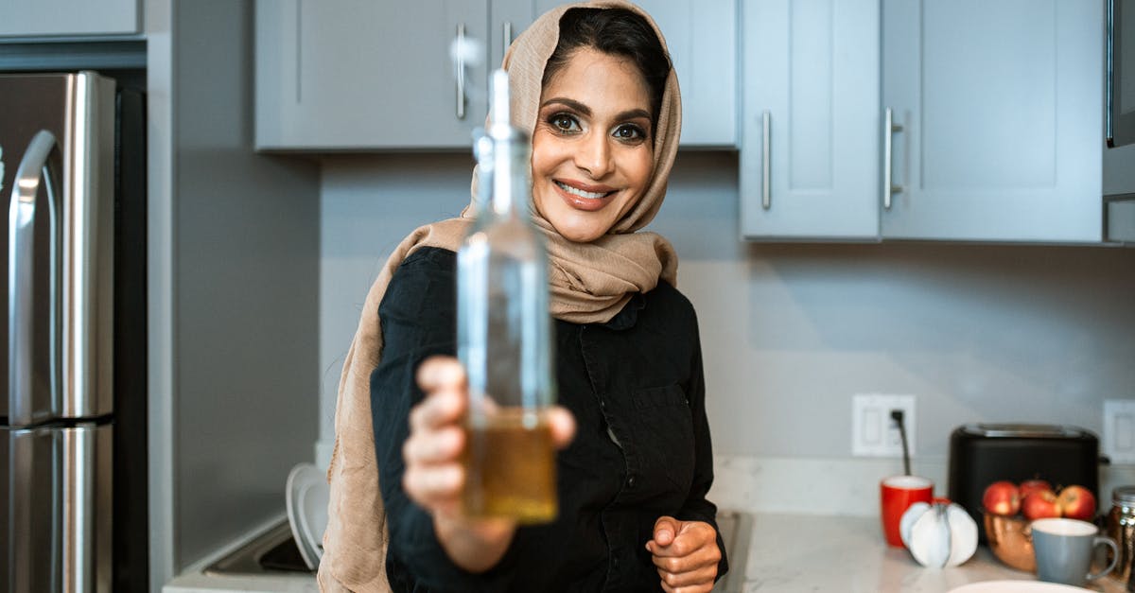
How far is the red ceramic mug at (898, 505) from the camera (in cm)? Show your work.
Edge pixels: (902, 475), (902, 547)
True span ≈ 12.7 cm
Span in the image = 547 - 475 = 72 px
Focal length ≈ 1010 px
Distance from the camera = focal length * true span / span in the image = 1010 * 12.7 / 72 = 178.2 cm
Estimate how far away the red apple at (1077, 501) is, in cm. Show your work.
Edge pixels: (1057, 502), (1096, 502)
True span ≈ 6.5 cm
Span in the image = 1096 - 1057 = 39 px
Distance from the camera = focal length * true span / span in the image = 1010 * 6.5 / 39 = 168.3 cm
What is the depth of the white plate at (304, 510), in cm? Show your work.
Edge pixels: (308, 462), (308, 568)
True span ≈ 18.9 cm
Span in the image = 568 - 462 = 106 px
Distance from the camera = focal length * true span / span in the image = 1010 * 18.9 / 106 = 180.1 cm
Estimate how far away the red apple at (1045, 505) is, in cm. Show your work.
Edge pixels: (1022, 508), (1062, 508)
True span ≈ 6.4 cm
Span in the image = 1062 - 1022 = 40 px
Distance from the camera = focal length * true span / span in the image = 1010 * 6.4 / 40 = 161.6 cm
